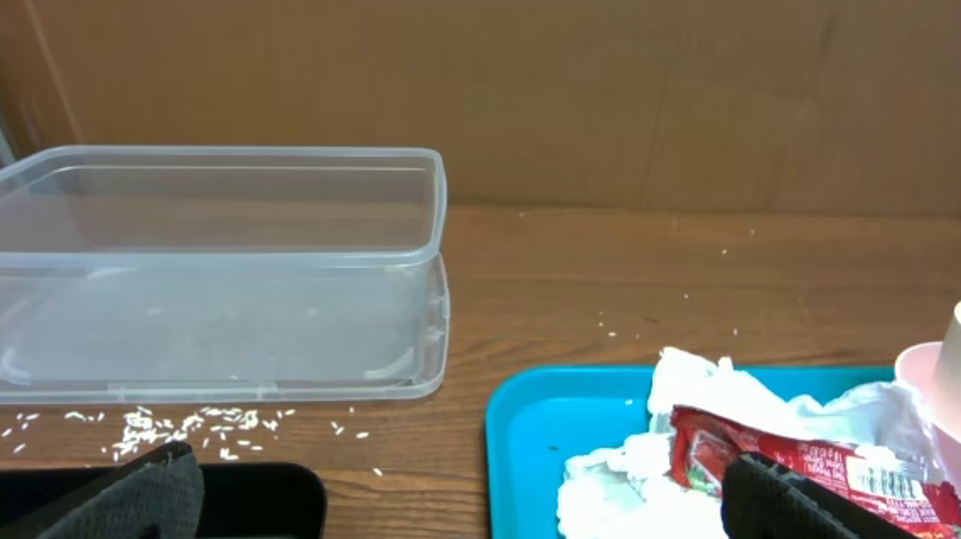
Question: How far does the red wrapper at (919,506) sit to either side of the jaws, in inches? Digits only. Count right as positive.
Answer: 8.6

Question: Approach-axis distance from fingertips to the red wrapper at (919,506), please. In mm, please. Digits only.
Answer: 115

